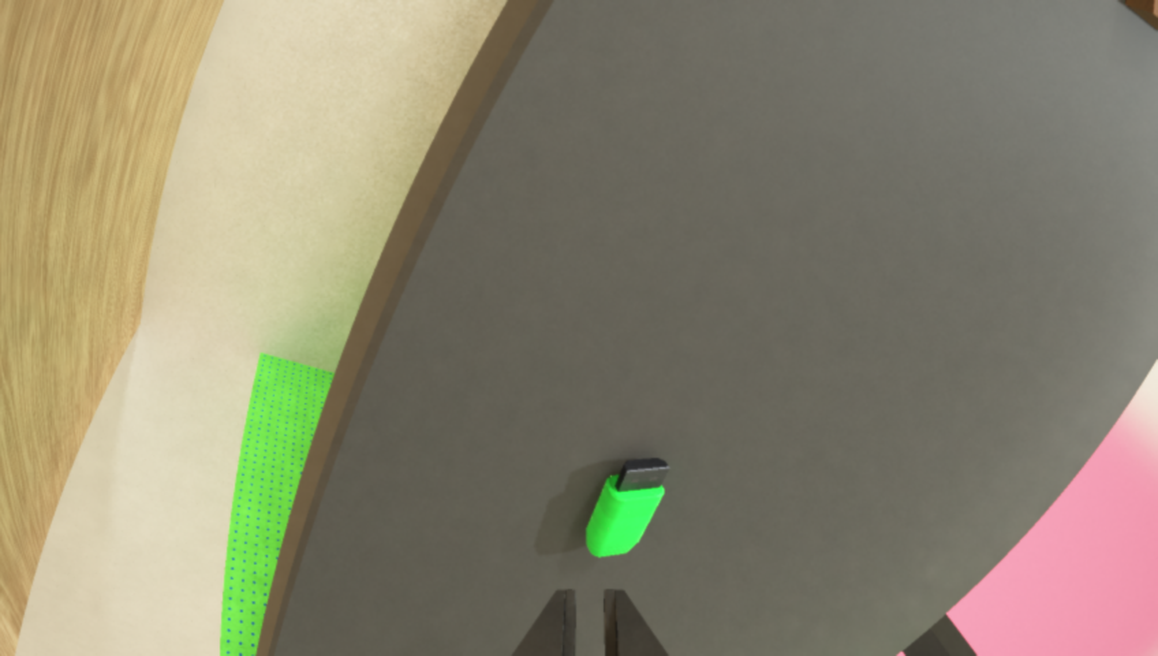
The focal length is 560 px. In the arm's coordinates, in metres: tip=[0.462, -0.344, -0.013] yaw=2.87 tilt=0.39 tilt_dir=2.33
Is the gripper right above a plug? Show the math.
Plug: at (626, 506)
Where the gripper would land: (543, 478)
Offset right in the picture ~ 0.021 m
Offset up in the picture ~ -0.010 m
Picture right, in the arm's axes = (cos(yaw), sin(yaw)) = (cos(2.87), sin(2.87)) = (-0.963, 0.268)
Picture up, in the arm's axes = (-sin(yaw), cos(yaw)) = (-0.268, -0.963)
Move = offset right * picture right + offset up * picture up = 0.021 * (-0.963, 0.268) + (-0.010) * (-0.268, -0.963) = (-0.018, 0.015) m
New position = tip + move = (0.462, -0.344) + (-0.018, 0.015) = (0.444, -0.329) m
Distance to move = sqrt((-0.018)**2 + 0.015**2) = 0.023 m
Lined up (within 0.02 m)? 0.023 >= 0.02, so no
